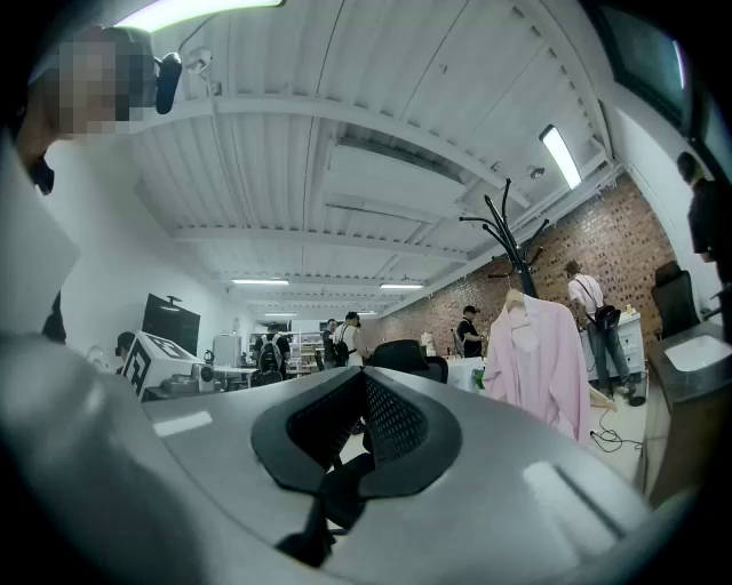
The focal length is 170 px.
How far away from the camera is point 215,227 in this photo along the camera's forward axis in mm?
2141

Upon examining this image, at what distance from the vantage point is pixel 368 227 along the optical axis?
2.702 metres

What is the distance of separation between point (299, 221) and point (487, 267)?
12.257ft

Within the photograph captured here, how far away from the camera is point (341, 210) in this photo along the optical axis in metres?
2.281

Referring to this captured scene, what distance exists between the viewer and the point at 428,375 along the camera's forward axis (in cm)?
81.6

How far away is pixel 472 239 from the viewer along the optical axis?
3.169 meters

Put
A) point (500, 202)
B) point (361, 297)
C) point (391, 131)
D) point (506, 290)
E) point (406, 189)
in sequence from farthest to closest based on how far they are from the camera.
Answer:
point (361, 297), point (506, 290), point (500, 202), point (406, 189), point (391, 131)

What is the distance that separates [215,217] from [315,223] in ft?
5.019

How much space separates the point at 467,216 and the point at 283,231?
2705 mm

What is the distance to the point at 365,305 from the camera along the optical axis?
5.120 meters

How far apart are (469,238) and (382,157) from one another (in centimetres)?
267.8

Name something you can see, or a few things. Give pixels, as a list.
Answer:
- robe (538, 360)

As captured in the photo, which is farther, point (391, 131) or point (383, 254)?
point (383, 254)

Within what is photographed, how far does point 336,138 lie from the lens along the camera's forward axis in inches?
47.69

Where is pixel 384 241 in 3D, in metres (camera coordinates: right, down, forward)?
(0.345, -0.801, 3.035)

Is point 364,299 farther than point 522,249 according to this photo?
Yes

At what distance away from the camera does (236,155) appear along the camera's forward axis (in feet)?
4.150

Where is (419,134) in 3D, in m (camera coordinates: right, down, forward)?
(0.471, -1.341, 1.193)
